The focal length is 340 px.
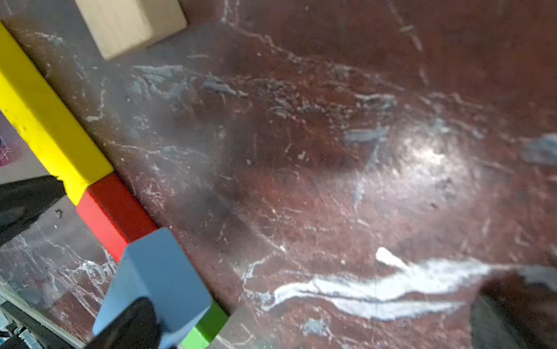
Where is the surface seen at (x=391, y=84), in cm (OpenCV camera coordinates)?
(2.7, -2.0, 7.9)

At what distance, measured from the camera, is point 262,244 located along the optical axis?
0.142 meters

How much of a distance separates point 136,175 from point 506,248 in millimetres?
154

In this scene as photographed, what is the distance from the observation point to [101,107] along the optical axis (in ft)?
0.532

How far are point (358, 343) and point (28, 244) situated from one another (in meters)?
0.343

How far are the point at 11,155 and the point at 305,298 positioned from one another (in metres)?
0.241

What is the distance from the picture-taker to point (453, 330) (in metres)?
0.108

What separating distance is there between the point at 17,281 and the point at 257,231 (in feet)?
1.493

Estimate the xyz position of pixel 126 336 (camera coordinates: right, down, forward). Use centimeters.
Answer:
(-3.5, 3.4, 9.1)

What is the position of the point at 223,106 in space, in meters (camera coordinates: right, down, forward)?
(-0.018, -0.022, 0.116)

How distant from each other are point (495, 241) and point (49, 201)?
6.00 inches

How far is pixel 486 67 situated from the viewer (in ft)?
0.215

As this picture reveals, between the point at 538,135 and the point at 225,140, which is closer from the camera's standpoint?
the point at 538,135

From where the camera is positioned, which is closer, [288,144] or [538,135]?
[538,135]

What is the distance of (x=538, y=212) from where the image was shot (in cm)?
7.5

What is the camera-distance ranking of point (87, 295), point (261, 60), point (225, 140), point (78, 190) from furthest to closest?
point (87, 295)
point (78, 190)
point (225, 140)
point (261, 60)

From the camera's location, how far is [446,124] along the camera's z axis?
76mm

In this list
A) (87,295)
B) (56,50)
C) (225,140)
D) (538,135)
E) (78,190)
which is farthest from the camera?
(87,295)

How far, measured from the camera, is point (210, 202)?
14.9 cm

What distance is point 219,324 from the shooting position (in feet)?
0.604

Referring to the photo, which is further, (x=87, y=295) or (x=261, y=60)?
(x=87, y=295)

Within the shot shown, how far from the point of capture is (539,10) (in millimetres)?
56

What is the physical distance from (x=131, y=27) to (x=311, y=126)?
59mm
